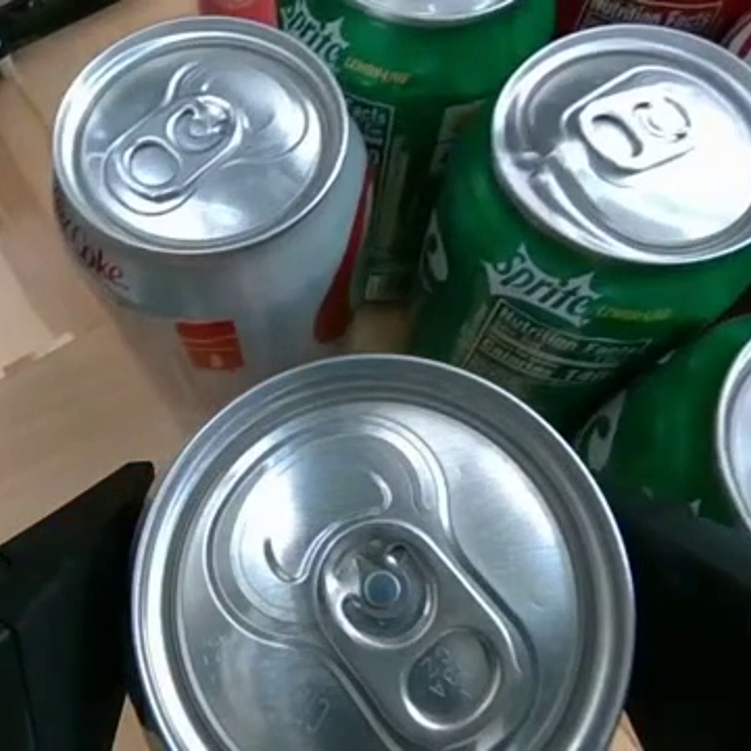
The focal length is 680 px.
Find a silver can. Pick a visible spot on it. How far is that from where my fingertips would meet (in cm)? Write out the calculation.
Where the fingertips would meet: at (374, 490), depth ≈ 10.9 cm
Silver can: at (386, 601), depth ≈ 7.6 cm
Ahead = object depth − fingertip depth = 7.6 − 10.9 = -3.3 cm
Right of the fingertips ≈ -0.2 cm
Down from the fingertips ≈ 0.7 cm
Straight-line distance = √(ahead² + right² + down²) = √((-3.3)² + (-0.2)² + 0.7²) = 3.4 cm
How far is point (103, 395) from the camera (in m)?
0.236
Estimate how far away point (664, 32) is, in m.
0.131
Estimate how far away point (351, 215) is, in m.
0.129
